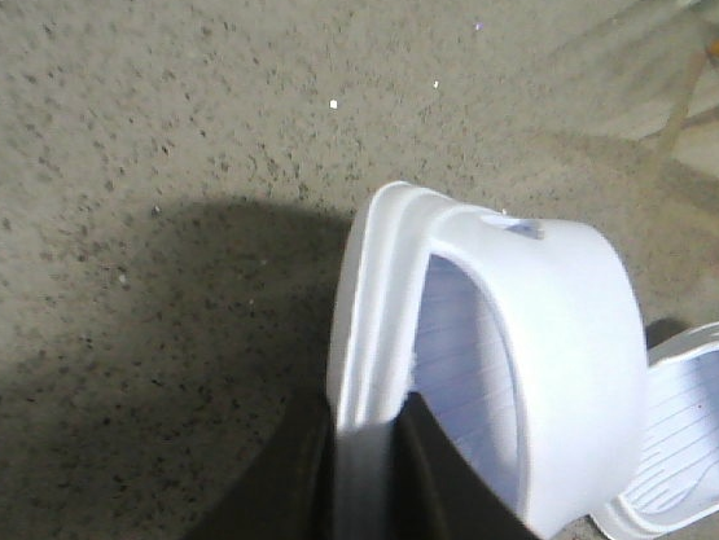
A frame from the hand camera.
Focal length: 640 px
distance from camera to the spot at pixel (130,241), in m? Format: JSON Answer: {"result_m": 0.192}
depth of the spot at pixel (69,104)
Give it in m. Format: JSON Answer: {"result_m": 0.191}
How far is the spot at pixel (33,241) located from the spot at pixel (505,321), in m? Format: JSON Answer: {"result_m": 0.125}
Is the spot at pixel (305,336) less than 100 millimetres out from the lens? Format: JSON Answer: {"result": false}
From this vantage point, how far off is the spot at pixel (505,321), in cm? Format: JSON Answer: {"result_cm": 14.4}
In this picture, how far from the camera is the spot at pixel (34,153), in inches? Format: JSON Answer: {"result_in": 7.1}
